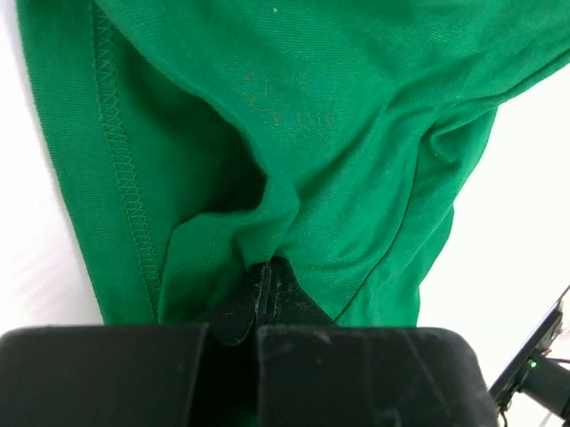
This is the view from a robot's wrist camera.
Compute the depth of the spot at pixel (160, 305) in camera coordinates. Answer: 13.1 centimeters
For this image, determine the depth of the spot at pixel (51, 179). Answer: 10.1 centimeters
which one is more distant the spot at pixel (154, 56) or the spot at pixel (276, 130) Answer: the spot at pixel (276, 130)
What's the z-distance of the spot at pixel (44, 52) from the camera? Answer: 8.9 centimeters
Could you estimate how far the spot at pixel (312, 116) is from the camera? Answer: 13.2 centimeters
